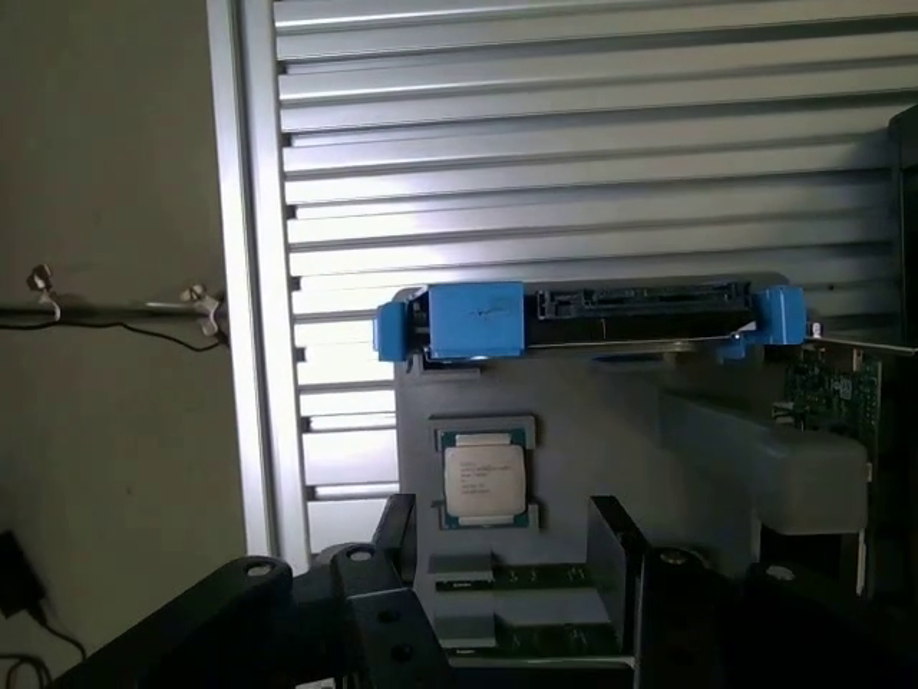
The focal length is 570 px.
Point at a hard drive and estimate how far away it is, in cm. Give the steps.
Pixel: (587, 319)
Endpoints: (374, 323), (806, 316)
Size in pixels = √((806 - 374)² + (323 - 316)²) = 432 px
Real size ≈ 11.3 cm
Depth = focal length × real size / size in pixels = 570 × 11.3 / 432 = 14.9 cm
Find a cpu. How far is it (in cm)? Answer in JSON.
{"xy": [485, 477], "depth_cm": 29.6}
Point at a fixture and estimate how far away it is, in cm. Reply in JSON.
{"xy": [603, 429], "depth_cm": 30.8}
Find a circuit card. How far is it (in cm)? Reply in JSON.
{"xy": [832, 396], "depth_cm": 24.8}
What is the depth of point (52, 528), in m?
1.201
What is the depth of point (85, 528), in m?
1.195
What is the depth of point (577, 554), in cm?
31.1
